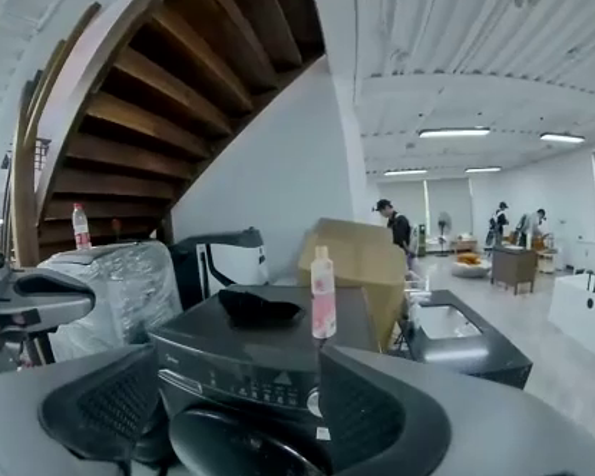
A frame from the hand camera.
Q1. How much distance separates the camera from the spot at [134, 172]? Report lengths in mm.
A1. 1284 mm

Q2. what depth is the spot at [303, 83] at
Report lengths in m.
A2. 1.612 m

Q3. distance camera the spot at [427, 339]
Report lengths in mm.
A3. 942 mm

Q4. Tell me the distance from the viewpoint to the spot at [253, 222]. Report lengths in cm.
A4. 182.3 cm

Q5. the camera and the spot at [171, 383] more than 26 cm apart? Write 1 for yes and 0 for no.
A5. 1

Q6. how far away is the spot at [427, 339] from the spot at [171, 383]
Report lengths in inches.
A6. 42.4 in

